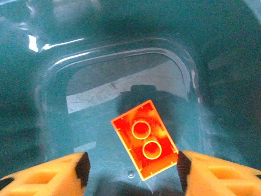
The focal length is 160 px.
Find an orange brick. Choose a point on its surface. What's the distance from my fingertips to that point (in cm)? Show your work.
Where the fingertips would meet: at (133, 158), depth ~ 9.3 cm
Orange brick: at (145, 139), depth ~ 11.6 cm
Forward = object depth - fingertip depth = 11.6 - 9.3 = 2.3 cm
Right of the fingertips ~ 0.8 cm
Down from the fingertips ~ -0.6 cm
Total distance = sqrt(forward**2 + right**2 + down**2) = sqrt(2.3**2 + 0.8**2 + (-0.6)**2) = 2.5 cm
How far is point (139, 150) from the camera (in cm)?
11.7
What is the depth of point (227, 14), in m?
0.075
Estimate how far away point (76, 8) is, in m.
0.083
